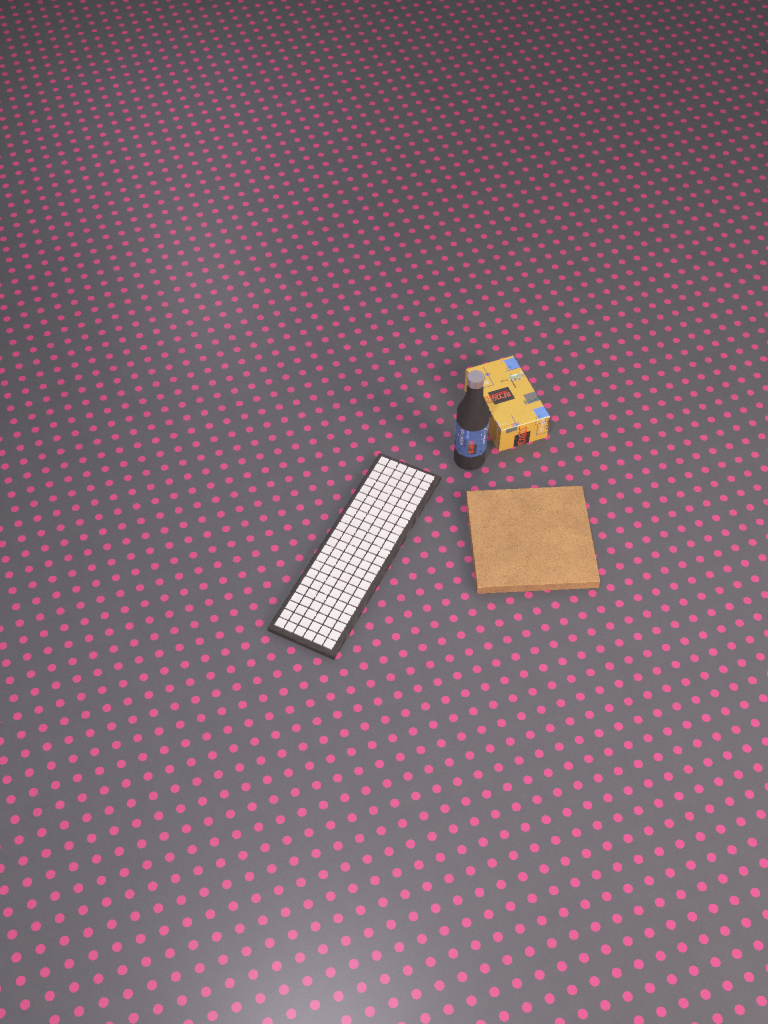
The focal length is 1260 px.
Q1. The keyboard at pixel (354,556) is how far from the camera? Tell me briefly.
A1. I'd say 2.3 m.

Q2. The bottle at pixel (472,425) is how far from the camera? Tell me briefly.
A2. I'd say 2.3 m.

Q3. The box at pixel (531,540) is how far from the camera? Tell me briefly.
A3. I'd say 2.3 m.

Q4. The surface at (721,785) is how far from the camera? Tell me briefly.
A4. I'd say 2.0 m.

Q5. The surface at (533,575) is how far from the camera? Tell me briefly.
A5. I'd say 2.2 m.

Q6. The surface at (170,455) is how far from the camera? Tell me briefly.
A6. I'd say 2.4 m.

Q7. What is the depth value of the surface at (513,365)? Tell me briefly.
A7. The depth is 2.5 m.

